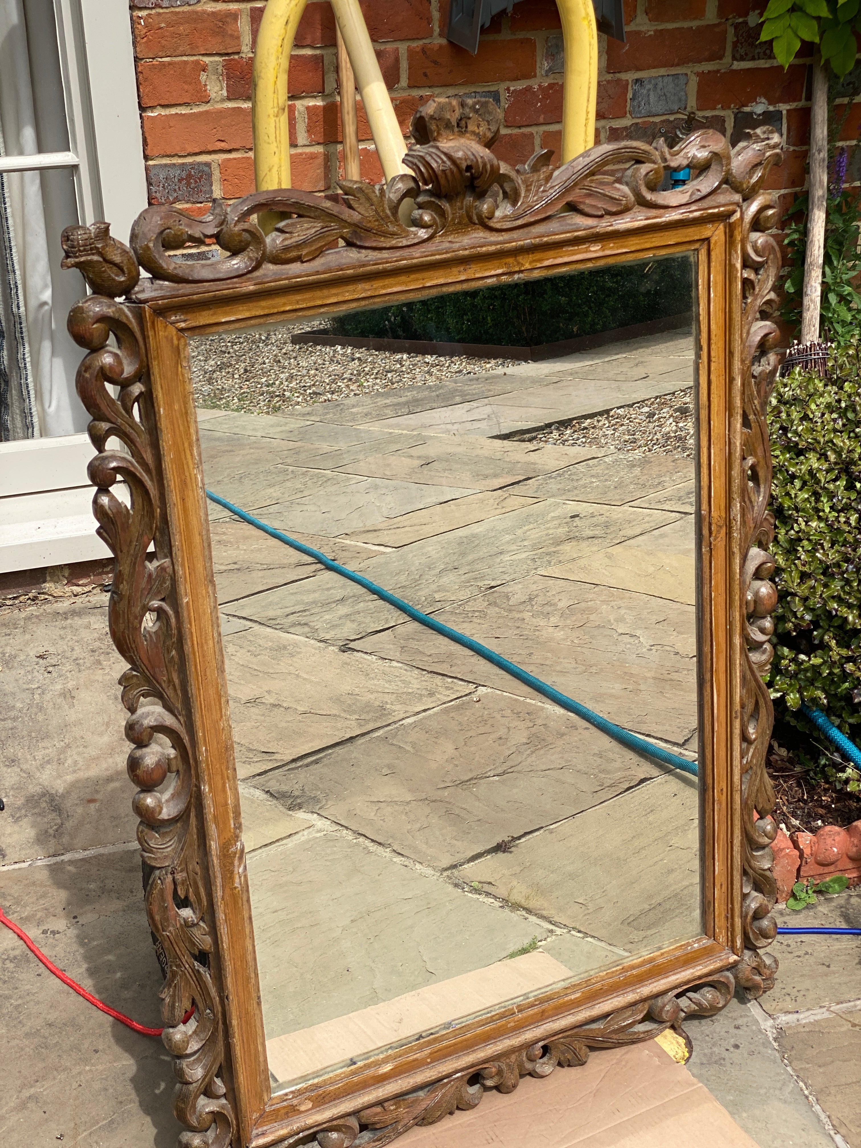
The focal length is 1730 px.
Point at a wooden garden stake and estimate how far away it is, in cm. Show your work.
Position in the image: (815, 203)
Opposite edges: (811, 341), (817, 52)
Size in pixels = sqrt((817 - 811)^2 + (341 - 52)^2) = 289 px
Real size: about 54.3 cm
Distance = focal length * real size / size in pixels = 1730 * 54.3 / 289 = 325.0 cm
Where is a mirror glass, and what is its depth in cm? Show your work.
Position in the image: (404, 714)
Opposite edges: (421, 1035), (490, 289)
Size in pixels = sqrt((490 - 421)^2 + (1035 - 289)^2) = 749 px
Real size: about 73.7 cm
Distance = focal length * real size / size in pixels = 1730 * 73.7 / 749 = 170.2 cm
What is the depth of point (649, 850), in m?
1.82
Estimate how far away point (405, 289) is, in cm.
155.9
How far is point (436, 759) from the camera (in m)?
1.73
